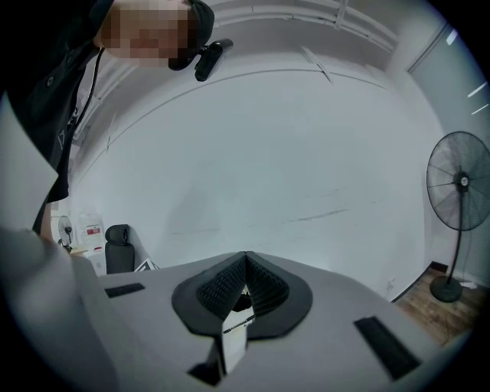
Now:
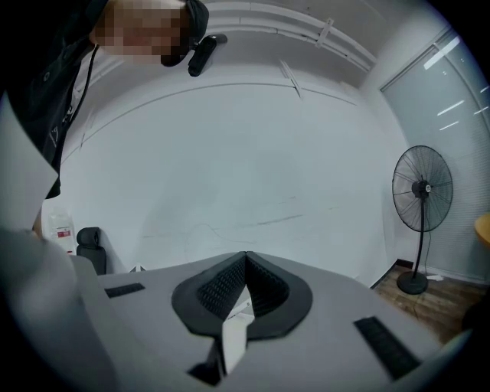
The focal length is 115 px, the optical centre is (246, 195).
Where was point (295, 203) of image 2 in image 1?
[338, 196]
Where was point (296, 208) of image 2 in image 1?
[339, 202]
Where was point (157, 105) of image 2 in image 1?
[181, 101]
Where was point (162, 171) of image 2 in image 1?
[193, 165]
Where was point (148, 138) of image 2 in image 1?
[176, 134]
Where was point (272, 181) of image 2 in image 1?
[313, 171]
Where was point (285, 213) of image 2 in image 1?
[327, 208]
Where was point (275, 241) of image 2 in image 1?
[316, 239]
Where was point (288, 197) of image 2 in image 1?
[330, 190]
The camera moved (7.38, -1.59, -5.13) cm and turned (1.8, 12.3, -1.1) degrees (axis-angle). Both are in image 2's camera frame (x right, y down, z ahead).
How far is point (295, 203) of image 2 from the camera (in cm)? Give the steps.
In image 1: (338, 196)
Lens distortion: too large to triangulate
Depth ≈ 66.7 cm
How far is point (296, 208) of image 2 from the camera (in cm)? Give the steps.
In image 1: (339, 202)
Lens distortion: too large to triangulate
Depth ≈ 66.5 cm
